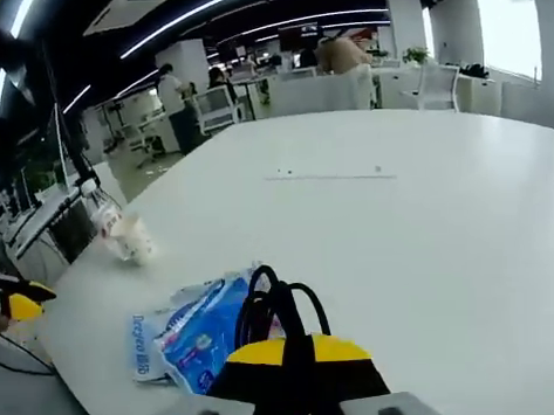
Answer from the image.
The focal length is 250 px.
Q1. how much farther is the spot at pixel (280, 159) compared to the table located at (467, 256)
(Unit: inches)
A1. About 15.5 in.

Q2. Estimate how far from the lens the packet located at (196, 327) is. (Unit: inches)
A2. About 9.2 in.

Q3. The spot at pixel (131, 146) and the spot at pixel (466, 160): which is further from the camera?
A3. The spot at pixel (131, 146).

